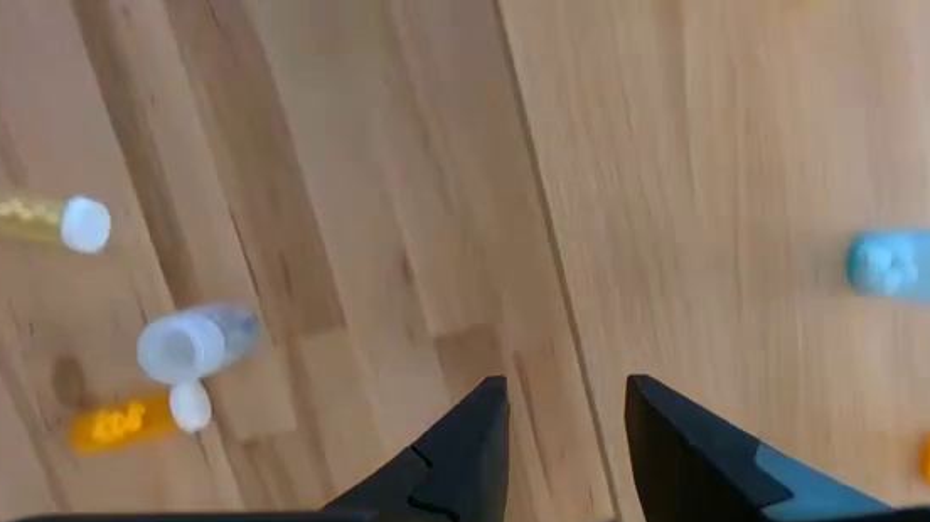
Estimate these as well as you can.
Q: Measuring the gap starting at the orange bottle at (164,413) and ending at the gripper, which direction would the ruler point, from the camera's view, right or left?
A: right
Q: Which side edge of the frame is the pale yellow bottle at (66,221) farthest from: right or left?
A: right
